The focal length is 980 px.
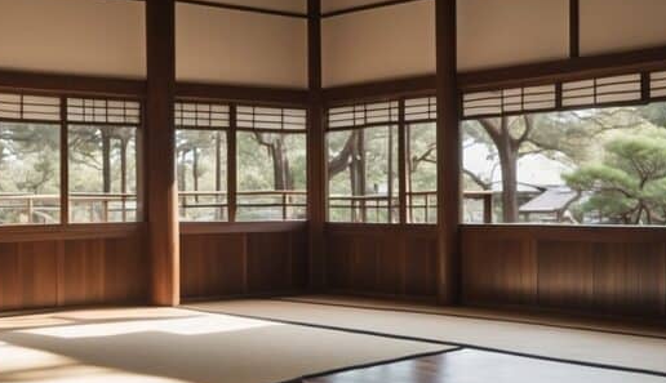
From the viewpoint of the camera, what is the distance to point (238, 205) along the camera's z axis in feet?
29.6

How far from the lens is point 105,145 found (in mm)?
8425

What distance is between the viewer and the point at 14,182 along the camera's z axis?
840 cm

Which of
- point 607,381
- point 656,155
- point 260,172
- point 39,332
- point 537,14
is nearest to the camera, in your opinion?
point 607,381

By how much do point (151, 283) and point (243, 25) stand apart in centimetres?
252

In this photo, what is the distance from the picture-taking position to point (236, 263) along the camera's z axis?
29.4ft

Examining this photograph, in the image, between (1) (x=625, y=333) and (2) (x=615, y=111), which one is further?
(2) (x=615, y=111)

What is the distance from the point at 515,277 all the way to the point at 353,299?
152cm

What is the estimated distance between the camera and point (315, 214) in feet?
30.6

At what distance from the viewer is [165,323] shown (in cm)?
700

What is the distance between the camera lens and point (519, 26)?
7.96m

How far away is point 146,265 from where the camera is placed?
8264 millimetres

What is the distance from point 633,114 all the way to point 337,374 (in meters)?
7.97

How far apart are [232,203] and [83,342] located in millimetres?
3140

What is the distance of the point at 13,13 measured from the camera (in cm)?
748

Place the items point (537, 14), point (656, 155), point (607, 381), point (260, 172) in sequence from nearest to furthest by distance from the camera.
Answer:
point (607, 381)
point (537, 14)
point (260, 172)
point (656, 155)

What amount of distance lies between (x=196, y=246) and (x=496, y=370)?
4195 millimetres

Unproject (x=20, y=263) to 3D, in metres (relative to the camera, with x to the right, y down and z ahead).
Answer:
(-2.47, 0.57, 7.56)

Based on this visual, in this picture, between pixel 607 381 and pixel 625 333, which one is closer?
pixel 607 381

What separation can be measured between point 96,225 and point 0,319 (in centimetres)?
124

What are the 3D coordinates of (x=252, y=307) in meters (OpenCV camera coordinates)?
(-0.67, 0.97, 8.13)

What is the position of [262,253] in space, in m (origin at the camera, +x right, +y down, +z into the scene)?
(-0.66, 0.58, 9.14)

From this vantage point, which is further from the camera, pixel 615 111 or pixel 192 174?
pixel 615 111
